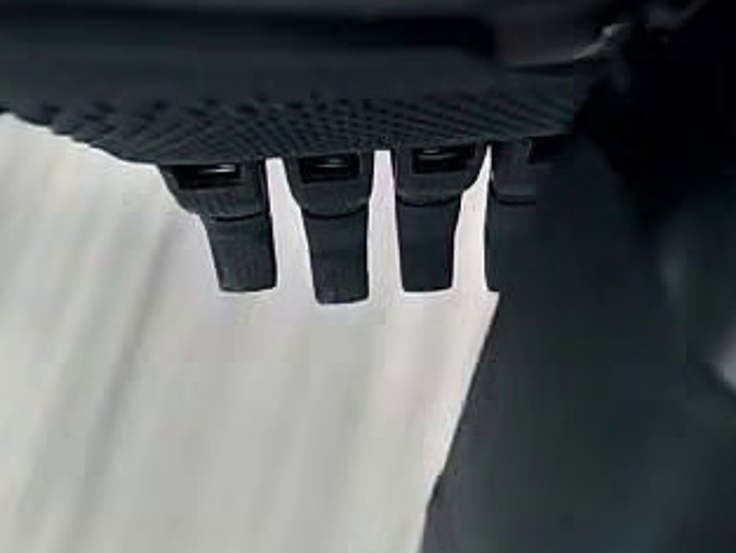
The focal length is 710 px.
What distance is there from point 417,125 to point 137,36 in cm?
3.9

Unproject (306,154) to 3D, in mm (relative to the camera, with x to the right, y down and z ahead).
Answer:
(-10, -20, 113)

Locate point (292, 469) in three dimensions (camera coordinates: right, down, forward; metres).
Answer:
(-0.054, 0.136, 0.530)

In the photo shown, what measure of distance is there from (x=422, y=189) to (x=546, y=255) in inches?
2.73

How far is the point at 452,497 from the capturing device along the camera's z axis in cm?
8.9

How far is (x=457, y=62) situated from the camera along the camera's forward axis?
7.1 cm

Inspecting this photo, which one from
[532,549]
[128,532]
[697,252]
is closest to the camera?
[697,252]

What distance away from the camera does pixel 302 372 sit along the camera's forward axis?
0.542 metres

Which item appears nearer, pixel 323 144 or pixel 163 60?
pixel 163 60

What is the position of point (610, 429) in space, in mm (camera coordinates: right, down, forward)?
(21, 13, 63)

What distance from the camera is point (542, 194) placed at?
73 millimetres

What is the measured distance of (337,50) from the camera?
6.9 centimetres

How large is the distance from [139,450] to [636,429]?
1.676 feet

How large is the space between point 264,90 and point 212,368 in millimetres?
477

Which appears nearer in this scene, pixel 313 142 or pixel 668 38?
pixel 668 38

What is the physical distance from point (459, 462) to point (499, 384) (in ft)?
0.047

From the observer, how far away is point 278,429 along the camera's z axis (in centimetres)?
53.5

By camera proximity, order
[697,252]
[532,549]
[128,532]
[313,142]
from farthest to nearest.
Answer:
[128,532] → [313,142] → [532,549] → [697,252]

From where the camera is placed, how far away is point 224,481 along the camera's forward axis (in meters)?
0.526

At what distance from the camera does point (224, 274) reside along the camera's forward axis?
17.9 cm

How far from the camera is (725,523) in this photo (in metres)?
0.057

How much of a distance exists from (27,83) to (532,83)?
53 mm

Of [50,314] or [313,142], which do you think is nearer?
[313,142]
